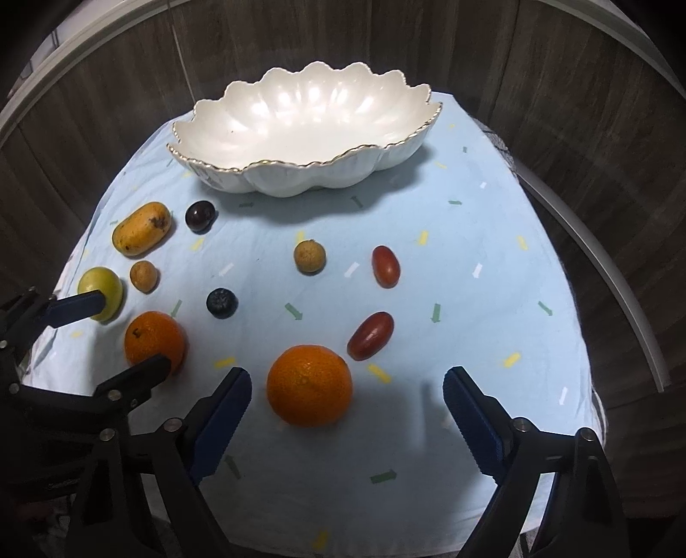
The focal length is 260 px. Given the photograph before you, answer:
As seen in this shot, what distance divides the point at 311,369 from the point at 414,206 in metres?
0.165

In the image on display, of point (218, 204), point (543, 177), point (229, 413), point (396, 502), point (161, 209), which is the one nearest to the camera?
point (229, 413)

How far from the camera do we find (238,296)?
6.98 inches

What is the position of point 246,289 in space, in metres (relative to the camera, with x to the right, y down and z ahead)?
(-0.072, -0.004, 0.180)

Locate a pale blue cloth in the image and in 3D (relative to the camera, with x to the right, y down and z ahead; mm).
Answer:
(472, 241), at (103, -45, 197)

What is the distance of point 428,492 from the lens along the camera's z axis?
114 mm

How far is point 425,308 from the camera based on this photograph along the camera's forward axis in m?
0.171

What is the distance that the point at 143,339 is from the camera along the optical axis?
0.411ft

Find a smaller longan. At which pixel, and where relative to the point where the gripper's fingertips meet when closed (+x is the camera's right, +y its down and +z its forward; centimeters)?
(310, 256), offset (-2.6, -6.2, 4.3)

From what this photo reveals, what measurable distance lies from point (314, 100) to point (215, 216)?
0.224 m

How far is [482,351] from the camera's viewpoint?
0.507 ft

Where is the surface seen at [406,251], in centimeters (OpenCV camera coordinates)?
(4.4, -3.3, 19.3)

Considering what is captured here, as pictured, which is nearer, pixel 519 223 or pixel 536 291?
pixel 536 291

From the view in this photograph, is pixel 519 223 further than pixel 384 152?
Yes

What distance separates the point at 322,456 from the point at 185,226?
8.95 inches

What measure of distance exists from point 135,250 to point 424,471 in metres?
0.286

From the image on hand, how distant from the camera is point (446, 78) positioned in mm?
354

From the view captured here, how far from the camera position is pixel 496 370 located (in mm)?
148

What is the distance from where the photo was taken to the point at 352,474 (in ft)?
0.401
